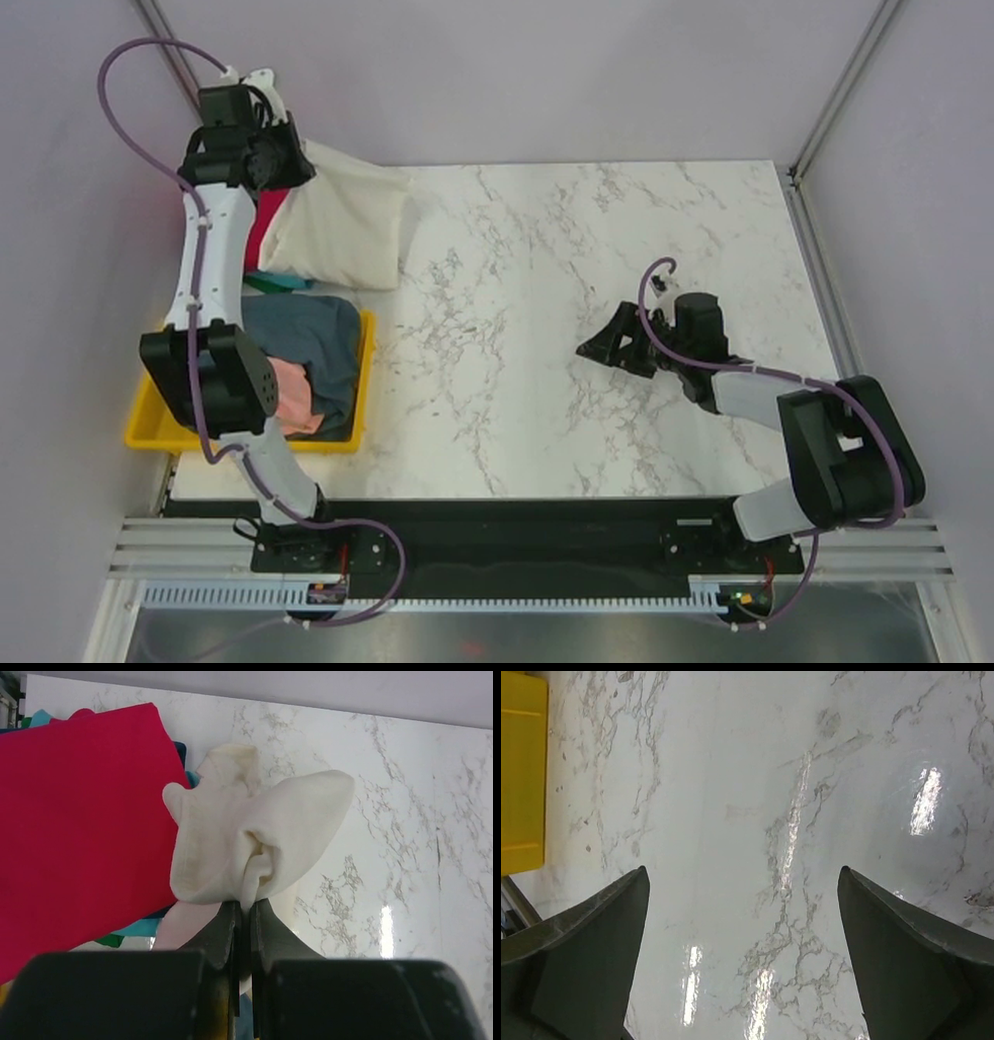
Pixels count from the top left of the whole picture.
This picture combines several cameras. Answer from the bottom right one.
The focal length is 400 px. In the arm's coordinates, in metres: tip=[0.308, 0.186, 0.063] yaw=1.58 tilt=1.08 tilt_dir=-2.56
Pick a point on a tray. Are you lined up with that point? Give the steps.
Tray: pixel (515, 753)
Where the gripper would land if lowered straight down: (823, 866)
Offset right in the picture: about -0.359 m
Offset up in the picture: about 0.090 m
Picture right, in the arm's axes = (cos(yaw), sin(yaw)) = (cos(1.58), sin(1.58)) = (-0.009, 1.000)
Picture up, in the arm's axes = (-sin(yaw), cos(yaw)) = (-1.000, -0.009)
Move = offset right * picture right + offset up * picture up = -0.359 * (-0.009, 1.000) + 0.090 * (-1.000, -0.009) = (-0.087, -0.360) m
Target = tip + move = (0.308, 0.186) + (-0.087, -0.360) = (0.221, -0.174) m
Distance to move = sqrt((-0.087)^2 + (-0.360)^2) = 0.370 m
Lined up (within 0.02 m)? 0.370 >= 0.02, so no
